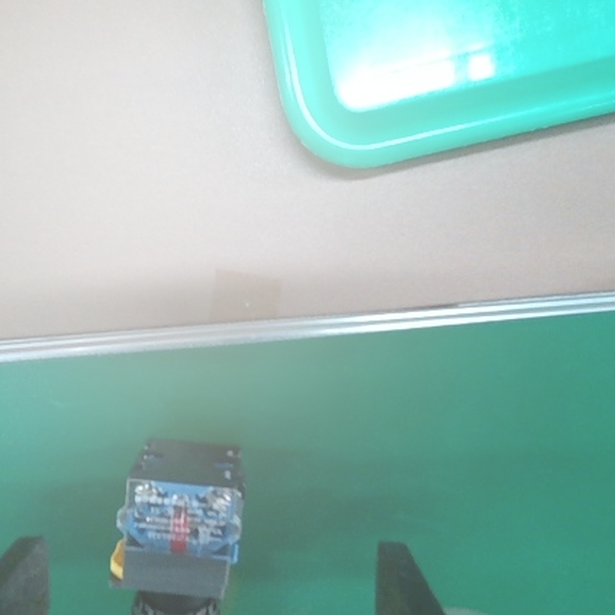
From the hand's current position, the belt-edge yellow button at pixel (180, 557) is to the left.
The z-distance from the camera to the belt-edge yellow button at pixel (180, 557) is 6.2 in.
